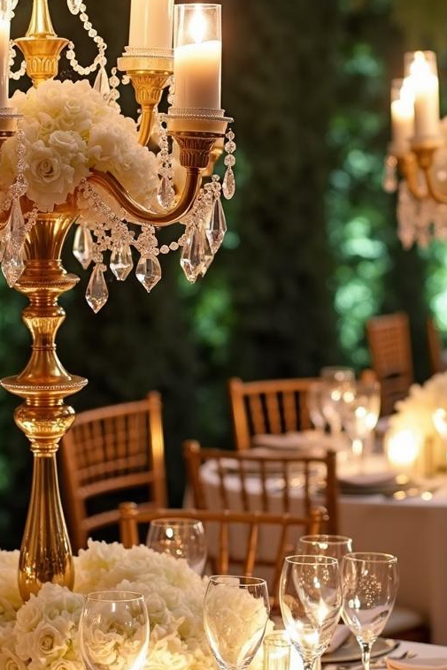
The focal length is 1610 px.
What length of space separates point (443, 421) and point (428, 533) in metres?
0.30

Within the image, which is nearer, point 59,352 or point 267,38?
point 59,352

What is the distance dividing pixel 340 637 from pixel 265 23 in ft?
14.9

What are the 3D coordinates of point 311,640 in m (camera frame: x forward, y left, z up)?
(2.34, -0.13, -0.44)

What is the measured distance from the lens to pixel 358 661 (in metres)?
2.78

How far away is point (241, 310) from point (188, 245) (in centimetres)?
460

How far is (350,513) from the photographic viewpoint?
4201 millimetres

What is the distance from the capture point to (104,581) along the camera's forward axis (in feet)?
8.48

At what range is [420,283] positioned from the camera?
8.67 metres

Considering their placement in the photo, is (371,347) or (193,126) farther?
(371,347)

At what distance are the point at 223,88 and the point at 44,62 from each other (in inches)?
168

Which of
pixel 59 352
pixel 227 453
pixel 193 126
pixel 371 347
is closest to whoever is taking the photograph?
pixel 193 126

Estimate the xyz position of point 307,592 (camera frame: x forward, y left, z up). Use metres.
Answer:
(2.32, -0.12, -0.37)

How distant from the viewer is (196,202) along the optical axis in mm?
2419

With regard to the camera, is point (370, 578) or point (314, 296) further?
point (314, 296)

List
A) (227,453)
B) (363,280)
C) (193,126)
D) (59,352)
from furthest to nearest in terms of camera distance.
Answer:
(363,280)
(59,352)
(227,453)
(193,126)

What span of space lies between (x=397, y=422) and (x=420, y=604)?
0.60 metres

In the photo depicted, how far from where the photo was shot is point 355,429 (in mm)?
4431

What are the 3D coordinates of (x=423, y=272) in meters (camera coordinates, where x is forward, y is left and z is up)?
(8.68, -1.08, 0.34)

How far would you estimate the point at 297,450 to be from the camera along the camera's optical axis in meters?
4.79

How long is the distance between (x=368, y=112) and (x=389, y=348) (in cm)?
160

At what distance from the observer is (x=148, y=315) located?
6228 millimetres

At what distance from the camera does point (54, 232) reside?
2.48 m
